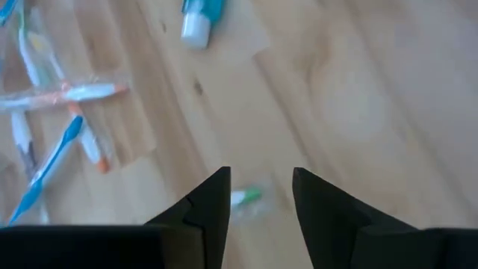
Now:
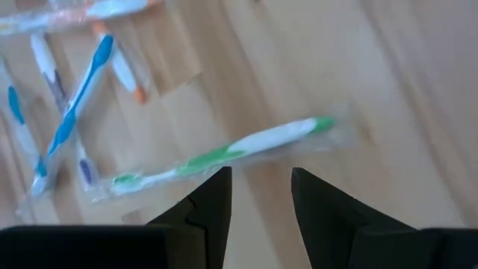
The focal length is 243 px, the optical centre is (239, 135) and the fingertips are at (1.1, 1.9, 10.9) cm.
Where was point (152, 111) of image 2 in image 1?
[112, 180]
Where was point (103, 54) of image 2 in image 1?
[73, 131]
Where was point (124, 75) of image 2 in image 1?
[90, 148]
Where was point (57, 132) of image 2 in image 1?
[23, 199]
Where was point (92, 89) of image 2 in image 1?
[60, 160]
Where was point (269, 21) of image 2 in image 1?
[210, 108]
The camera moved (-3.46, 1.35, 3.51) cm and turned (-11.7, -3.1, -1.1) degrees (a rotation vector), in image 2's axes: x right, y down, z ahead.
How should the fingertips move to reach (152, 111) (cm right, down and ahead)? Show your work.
Same point in image 1: (112, 180)
Lens distortion: small
Corrected for the turn = (112, 180) rotated by (11.7, 3.1, 1.1) degrees = (130, 127)
Disparity in x = 130 - 152 = -22 px
Pixels from centre = 130 - 239 = -109 px
Depth = (focal length * move right - pixels from centre * move ahead) / disparity = (243 * (-3.46) - (-109) * 3.51) / (-22) = (-840.78 - (-382.59)) / (-22) = -458.19 / (-22) = 20.8 cm
Right of the camera = (x - centre x) * depth / focal length = (152 - 239) * 20.8 / 243 = -7.4 cm
Down from the camera = (y - centre y) * depth / focal length = (111 - 135) * 20.8 / 243 = -2.1 cm
Offset = (right, down, depth) - fingertips = (-7.4, -2.1, 20.8) - (1.1, 1.9, 10.9) = (-8.5, -4.0, 9.9) cm
Between the fingers? no
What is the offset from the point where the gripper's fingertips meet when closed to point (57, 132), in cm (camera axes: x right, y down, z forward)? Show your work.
Same point in image 1: (23, 199)
Lens distortion: small, but the shift is too small to rely on once the turn is undone
Depth ~ 22.1 cm
Right of the camera ~ -16.7 cm
Down from the camera ~ -0.2 cm
Offset = (right, down, depth) - fingertips = (-16.7, -0.2, 22.1) - (1.1, 1.9, 10.9) = (-17.8, -2.1, 11.2) cm
Between the fingers? no
